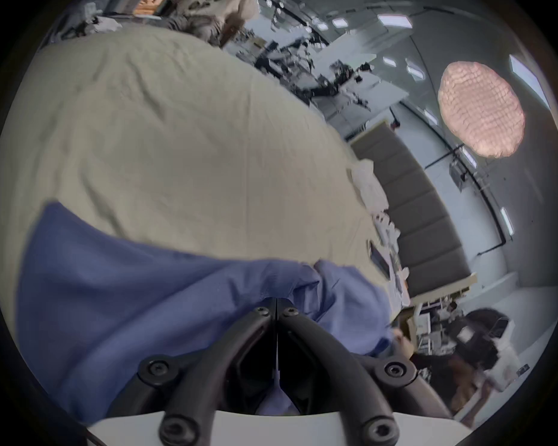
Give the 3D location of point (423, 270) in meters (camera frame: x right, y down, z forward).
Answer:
(0.695, 0.225, 0.600)

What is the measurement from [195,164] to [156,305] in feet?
0.458

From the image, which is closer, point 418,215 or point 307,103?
point 418,215

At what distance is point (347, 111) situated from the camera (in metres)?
2.657

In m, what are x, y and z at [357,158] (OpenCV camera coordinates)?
(0.552, -0.453, 1.063)

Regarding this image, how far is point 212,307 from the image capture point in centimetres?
11.7

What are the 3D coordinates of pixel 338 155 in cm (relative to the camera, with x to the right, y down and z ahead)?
(25.3, -29.0, 66.6)

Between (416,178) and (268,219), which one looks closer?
(268,219)

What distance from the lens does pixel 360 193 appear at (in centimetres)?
57.2

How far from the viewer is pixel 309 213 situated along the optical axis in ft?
0.903

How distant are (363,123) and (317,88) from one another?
0.940 meters

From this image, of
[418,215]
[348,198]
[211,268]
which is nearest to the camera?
[211,268]

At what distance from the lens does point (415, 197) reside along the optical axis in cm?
71.5

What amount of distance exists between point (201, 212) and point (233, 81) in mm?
421

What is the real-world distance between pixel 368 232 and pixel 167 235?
1.739 feet

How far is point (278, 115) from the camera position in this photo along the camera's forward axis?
0.411m

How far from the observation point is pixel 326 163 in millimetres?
475

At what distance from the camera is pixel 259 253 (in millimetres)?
170

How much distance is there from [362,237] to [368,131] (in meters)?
1.041

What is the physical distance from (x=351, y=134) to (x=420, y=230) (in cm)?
250.8

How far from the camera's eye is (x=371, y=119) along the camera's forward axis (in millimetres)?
2196

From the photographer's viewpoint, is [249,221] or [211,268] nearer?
[211,268]

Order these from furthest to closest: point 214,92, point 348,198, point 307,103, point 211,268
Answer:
point 307,103 → point 348,198 → point 214,92 → point 211,268
